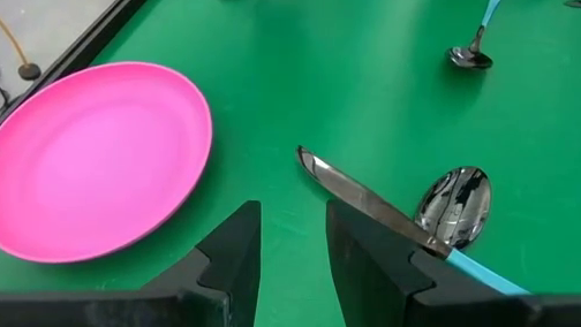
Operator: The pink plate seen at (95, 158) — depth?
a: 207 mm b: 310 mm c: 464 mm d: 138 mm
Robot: b
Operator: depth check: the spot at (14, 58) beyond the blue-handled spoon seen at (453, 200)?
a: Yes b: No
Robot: a
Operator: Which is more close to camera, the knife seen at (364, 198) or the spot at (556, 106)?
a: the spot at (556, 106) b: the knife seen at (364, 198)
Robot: b
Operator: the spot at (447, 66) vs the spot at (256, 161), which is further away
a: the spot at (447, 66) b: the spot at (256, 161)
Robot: a
